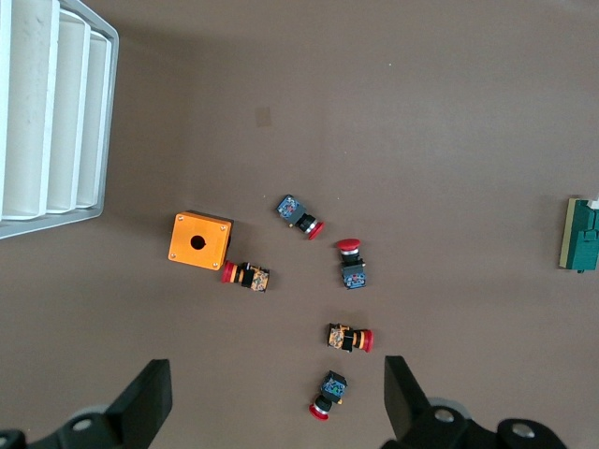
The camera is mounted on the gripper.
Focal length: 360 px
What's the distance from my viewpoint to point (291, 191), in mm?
590

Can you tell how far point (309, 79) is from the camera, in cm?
56.4

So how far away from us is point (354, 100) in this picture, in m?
0.572

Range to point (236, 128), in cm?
57.2

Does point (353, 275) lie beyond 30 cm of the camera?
yes

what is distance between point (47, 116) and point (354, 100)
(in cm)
41.6

